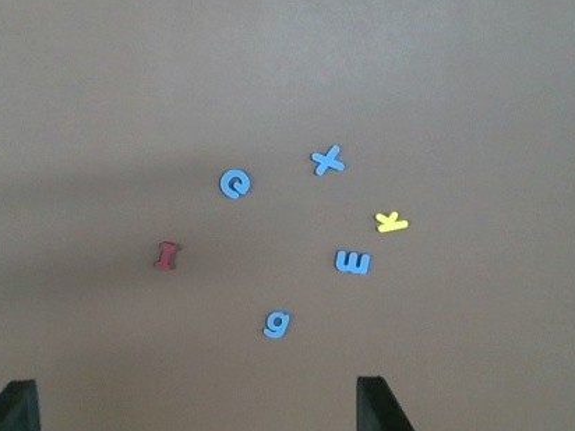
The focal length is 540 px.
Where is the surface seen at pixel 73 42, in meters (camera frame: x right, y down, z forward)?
(-0.230, -0.186, 0.552)

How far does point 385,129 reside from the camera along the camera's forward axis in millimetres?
600

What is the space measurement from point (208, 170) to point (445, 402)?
40.0 cm

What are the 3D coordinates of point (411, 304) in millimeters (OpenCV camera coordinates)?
(141, 103, 649)

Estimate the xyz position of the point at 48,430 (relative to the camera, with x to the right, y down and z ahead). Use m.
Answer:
(-0.296, 0.266, 0.652)

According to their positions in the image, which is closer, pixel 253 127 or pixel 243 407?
pixel 253 127

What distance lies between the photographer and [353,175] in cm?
60.9

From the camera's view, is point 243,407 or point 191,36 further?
point 243,407

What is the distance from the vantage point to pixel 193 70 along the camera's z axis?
56.9cm

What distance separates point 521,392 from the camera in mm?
686

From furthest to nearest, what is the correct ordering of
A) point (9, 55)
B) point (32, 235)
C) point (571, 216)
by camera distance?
point (571, 216) > point (32, 235) > point (9, 55)

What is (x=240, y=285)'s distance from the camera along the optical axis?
628mm

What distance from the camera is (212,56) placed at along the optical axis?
0.568m

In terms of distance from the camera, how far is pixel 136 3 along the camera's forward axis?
0.549m

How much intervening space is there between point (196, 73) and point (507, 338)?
1.554 ft

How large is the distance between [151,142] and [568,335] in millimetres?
535

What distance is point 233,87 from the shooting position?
1.892 ft

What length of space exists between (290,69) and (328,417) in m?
0.417

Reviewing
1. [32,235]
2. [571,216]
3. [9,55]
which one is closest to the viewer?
[9,55]

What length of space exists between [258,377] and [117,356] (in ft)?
0.559

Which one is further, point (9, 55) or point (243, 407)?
point (243, 407)

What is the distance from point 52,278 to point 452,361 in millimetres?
483

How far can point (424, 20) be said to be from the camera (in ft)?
1.893
